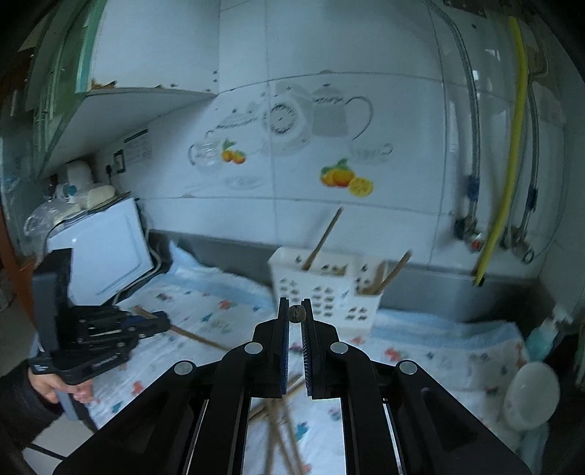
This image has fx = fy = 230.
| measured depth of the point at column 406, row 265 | 40.4 centimetres |
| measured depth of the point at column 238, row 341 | 39.7 centimetres |
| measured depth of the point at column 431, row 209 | 35.0 centimetres |
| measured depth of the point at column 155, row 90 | 25.8 centimetres |
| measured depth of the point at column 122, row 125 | 40.2 centimetres |
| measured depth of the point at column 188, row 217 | 57.9 centimetres |
